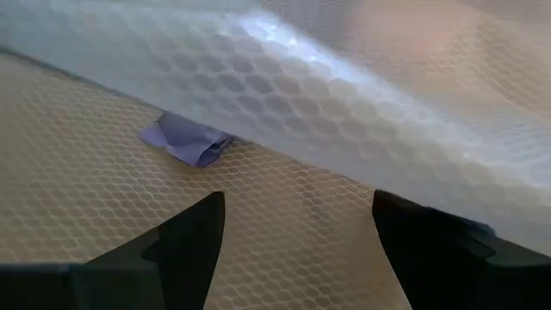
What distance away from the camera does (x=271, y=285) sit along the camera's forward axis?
117 mm

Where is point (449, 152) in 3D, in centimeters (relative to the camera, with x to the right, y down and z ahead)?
(4.1, -0.1, 6.5)

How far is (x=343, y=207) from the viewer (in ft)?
0.405

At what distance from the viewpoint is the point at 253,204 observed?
0.133 metres

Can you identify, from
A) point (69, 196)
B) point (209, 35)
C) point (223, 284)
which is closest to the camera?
point (209, 35)

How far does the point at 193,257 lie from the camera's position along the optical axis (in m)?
0.072

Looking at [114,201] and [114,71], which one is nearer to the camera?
[114,71]

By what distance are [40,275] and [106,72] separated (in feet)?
0.155

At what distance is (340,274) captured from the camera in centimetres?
11.3

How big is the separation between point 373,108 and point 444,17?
5.18 inches

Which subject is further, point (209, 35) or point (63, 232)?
point (63, 232)

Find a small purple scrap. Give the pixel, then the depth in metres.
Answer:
[186,140], 0.147 metres

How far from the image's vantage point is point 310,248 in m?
0.120

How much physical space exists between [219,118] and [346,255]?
82 mm

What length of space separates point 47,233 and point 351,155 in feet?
0.574

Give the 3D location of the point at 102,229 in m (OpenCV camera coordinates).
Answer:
(-0.092, 0.039, 0.148)

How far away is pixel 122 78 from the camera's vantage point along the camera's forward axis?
65 millimetres

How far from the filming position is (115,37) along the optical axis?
2.41 inches
